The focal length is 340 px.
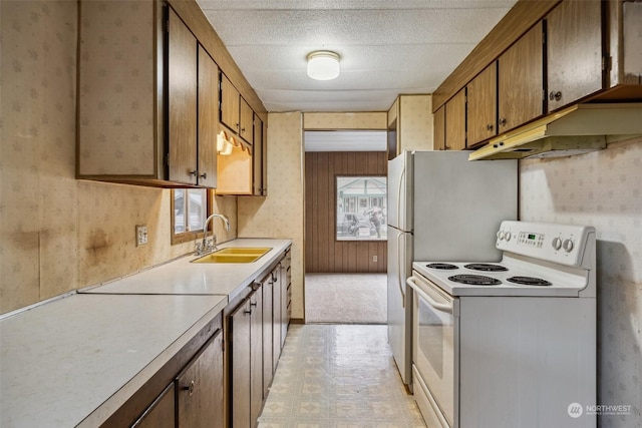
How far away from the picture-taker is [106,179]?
4.73 feet

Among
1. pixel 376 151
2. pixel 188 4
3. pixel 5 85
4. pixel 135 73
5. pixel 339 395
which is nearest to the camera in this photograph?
pixel 5 85

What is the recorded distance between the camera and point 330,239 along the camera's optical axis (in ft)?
21.9

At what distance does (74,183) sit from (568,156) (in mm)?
2389

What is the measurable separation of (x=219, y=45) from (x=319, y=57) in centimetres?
67

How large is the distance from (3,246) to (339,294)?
14.2 ft

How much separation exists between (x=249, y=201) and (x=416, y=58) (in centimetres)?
231

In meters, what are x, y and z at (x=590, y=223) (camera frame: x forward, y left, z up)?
(1.70, -1.33, -0.04)

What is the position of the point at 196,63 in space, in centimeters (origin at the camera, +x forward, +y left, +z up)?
(182, 66, 80)

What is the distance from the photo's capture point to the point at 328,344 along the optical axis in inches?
130

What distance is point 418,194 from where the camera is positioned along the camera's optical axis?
237 centimetres

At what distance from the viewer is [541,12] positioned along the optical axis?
1.61 m

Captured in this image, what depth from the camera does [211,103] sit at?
2064mm

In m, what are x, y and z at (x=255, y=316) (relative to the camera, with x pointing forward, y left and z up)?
(1.93, 0.37, -0.58)

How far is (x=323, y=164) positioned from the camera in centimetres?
665

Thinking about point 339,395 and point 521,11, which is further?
point 339,395

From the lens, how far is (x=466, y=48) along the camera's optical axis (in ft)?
7.74

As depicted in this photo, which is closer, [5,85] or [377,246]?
[5,85]

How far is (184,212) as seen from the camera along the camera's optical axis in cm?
255

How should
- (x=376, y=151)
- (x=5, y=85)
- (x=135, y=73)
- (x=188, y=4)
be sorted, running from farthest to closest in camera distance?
1. (x=376, y=151)
2. (x=188, y=4)
3. (x=135, y=73)
4. (x=5, y=85)

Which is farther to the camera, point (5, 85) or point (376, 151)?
point (376, 151)

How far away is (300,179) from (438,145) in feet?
5.04

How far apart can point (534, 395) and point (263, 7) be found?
238cm
